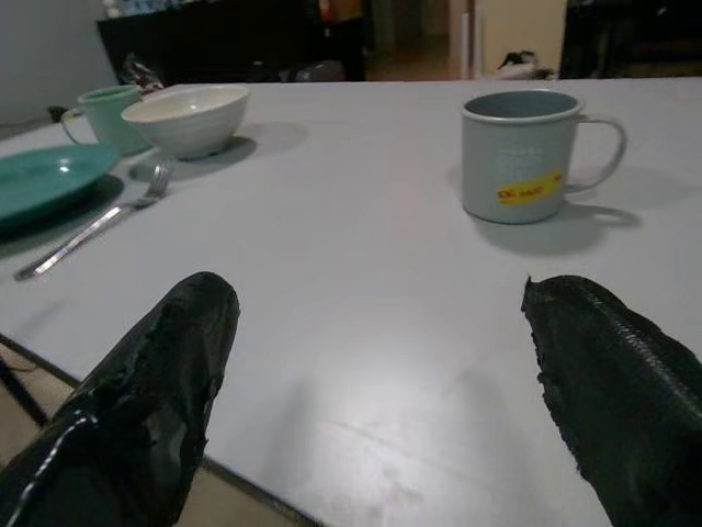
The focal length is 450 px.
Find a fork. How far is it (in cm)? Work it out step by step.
Pixel: (117, 213)
Endpoints: (33, 277), (169, 174)
Size in the image = √((169 - 33)² + (277 - 174)²) = 171 px
Real size ≈ 16.6 cm
Distance = focal length × real size / size in the image = 450 × 16.6 / 171 = 43.7 cm
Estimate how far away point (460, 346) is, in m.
0.231
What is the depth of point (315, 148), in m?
0.515
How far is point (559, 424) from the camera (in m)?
0.088
